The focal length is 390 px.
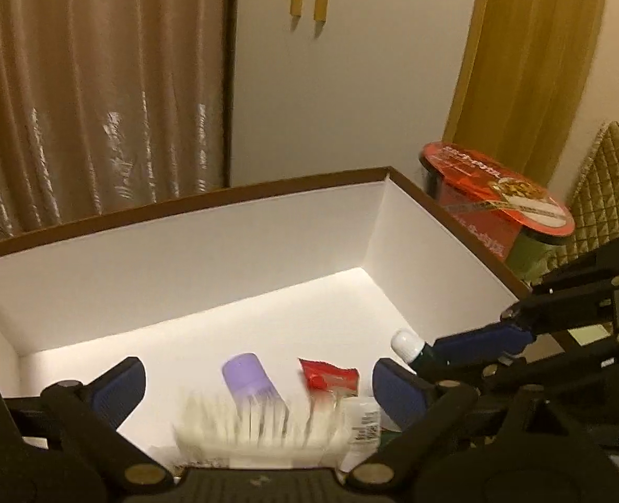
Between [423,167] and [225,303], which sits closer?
[225,303]

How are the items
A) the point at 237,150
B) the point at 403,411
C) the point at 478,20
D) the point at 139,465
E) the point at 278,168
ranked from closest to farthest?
1. the point at 139,465
2. the point at 403,411
3. the point at 478,20
4. the point at 278,168
5. the point at 237,150

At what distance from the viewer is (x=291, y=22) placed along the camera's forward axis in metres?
0.76

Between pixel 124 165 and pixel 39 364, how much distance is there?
1024mm

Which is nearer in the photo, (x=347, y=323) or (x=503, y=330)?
(x=503, y=330)

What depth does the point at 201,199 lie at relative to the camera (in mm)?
255

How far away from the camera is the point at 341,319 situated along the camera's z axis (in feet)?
1.12

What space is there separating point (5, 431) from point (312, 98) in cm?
81.7

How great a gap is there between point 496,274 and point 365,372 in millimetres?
129

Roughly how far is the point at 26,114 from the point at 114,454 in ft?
3.79

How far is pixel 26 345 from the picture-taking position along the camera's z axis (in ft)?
0.79

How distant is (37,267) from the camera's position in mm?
211

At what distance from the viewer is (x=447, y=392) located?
96 mm

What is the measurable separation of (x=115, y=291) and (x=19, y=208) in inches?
41.16

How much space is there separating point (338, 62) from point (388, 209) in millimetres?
463

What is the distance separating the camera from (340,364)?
12.00 inches

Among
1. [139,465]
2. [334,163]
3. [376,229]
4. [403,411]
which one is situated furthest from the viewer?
[334,163]

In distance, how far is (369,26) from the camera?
0.58 metres

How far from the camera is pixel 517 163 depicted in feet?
2.23

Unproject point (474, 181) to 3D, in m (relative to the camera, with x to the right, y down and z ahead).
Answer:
(0.183, -0.078, 0.400)

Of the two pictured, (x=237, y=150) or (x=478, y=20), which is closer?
(x=478, y=20)

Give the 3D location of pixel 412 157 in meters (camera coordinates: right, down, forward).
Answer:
(0.166, -0.149, 0.595)

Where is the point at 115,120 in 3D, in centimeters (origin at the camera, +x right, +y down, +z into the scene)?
(-56.8, -40.0, 101.6)
